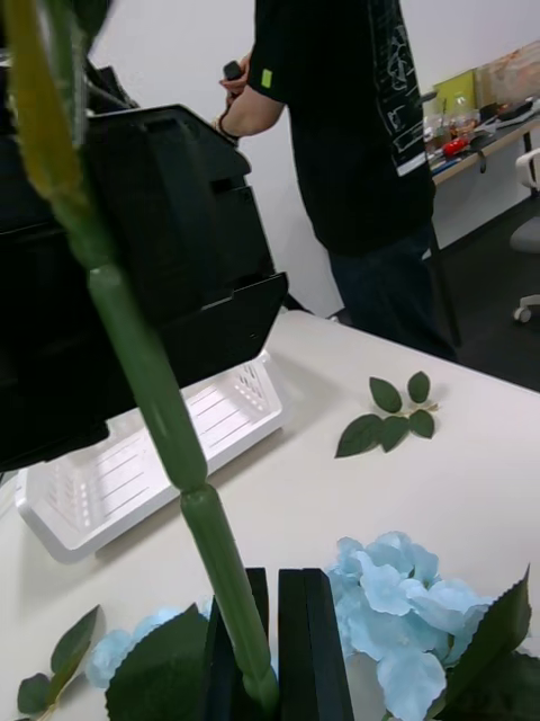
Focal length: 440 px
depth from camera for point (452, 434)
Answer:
Around 0.507 metres.
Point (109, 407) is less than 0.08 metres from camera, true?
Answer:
Nope.
